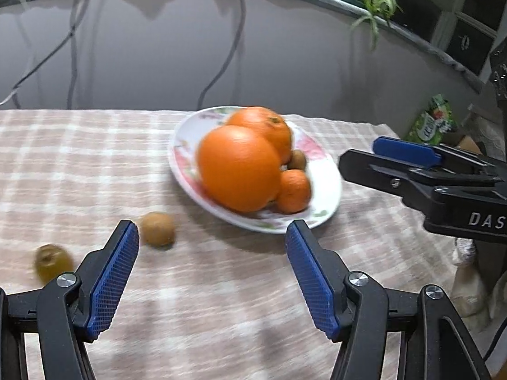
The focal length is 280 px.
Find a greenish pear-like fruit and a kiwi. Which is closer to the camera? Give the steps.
Greenish pear-like fruit: pixel (52, 262), depth ≈ 15.1 cm
Kiwi: pixel (158, 230), depth ≈ 20.1 cm
Depths: 15.1 < 20.1
Closer: greenish pear-like fruit
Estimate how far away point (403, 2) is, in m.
1.237
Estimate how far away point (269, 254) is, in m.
0.226
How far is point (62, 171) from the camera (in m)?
0.244
